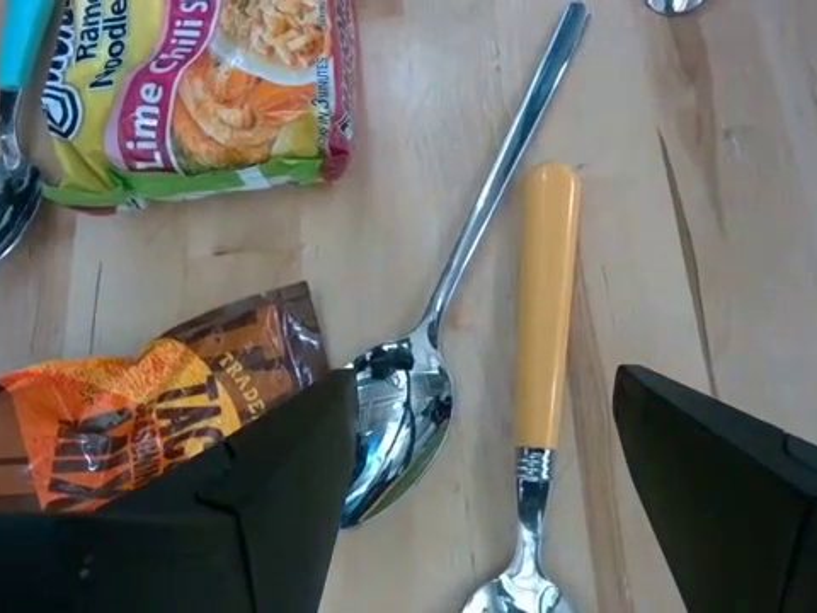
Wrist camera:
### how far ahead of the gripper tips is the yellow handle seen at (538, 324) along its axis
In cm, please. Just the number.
6.8

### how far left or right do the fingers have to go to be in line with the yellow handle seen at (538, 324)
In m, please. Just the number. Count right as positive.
0.018

